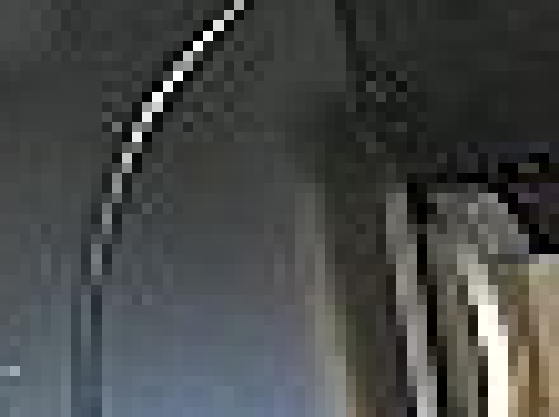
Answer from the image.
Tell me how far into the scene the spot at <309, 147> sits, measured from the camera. About 42.7 cm from the camera.
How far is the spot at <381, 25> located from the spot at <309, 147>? Around 9.3 cm, point to point.
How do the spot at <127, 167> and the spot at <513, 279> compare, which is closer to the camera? The spot at <513, 279>, by the look of it.
